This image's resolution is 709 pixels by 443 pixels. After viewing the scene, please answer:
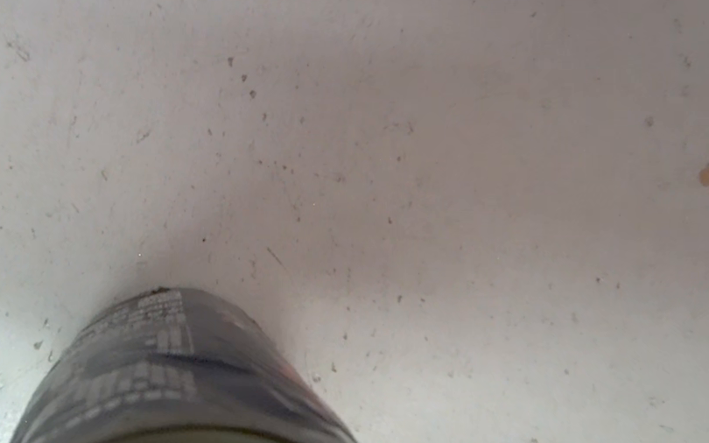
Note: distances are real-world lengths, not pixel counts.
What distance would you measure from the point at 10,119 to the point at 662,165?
0.209m

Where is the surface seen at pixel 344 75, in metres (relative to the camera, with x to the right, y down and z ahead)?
(-0.005, -0.043, 0.188)

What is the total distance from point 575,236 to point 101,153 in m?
0.154

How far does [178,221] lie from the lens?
171 mm

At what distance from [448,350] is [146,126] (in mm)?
116

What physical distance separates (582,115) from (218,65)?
0.393ft

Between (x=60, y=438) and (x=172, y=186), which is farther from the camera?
(x=172, y=186)

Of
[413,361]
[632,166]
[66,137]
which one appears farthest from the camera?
[632,166]

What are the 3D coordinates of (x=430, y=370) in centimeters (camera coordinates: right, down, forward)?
(2.1, 4.4, 20.2)

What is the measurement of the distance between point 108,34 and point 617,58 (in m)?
0.164

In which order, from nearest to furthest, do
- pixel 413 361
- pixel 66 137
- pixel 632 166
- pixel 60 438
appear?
pixel 60 438 → pixel 66 137 → pixel 413 361 → pixel 632 166

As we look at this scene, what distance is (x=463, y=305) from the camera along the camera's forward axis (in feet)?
0.673

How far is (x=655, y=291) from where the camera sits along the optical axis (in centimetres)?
22.9

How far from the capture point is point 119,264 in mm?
165

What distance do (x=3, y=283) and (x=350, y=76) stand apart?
12.1cm

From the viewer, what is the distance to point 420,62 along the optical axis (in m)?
0.196

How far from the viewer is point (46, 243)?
157mm

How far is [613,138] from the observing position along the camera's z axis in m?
0.221

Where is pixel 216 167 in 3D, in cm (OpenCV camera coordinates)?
(-4.3, -1.5, 17.4)

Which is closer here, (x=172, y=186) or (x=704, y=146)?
(x=172, y=186)

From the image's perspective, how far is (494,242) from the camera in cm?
20.8

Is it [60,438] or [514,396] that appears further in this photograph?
[514,396]

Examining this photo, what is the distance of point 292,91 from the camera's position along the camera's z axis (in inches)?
7.16
